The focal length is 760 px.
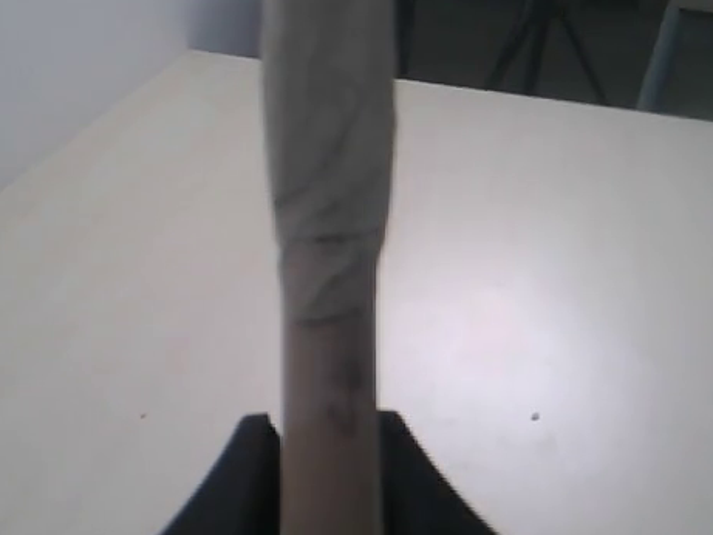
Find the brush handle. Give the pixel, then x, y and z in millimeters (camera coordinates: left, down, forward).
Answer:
[330, 317], at (3, 6, 92)

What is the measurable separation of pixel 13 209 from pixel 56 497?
316 millimetres

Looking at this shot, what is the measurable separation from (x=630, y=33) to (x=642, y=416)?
297.5 cm

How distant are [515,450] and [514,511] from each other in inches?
1.68

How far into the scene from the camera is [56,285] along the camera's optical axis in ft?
1.787

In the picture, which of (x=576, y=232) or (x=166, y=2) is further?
(x=166, y=2)

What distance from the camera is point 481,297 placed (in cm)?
55.8

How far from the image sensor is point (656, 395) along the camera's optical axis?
487mm

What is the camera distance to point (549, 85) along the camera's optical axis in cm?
251.4

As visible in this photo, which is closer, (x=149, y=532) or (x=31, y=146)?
(x=149, y=532)

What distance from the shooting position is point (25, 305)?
1.721 feet

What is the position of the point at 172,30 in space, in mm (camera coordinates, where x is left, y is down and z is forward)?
(221, -285, 906)

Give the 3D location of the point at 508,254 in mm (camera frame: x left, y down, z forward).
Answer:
(-120, -10, 611)

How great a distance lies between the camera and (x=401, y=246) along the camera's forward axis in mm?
609

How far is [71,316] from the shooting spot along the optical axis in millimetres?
518

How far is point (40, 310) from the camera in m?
0.521

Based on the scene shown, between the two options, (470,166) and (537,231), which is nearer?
(537,231)

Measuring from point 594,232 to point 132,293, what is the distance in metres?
0.378
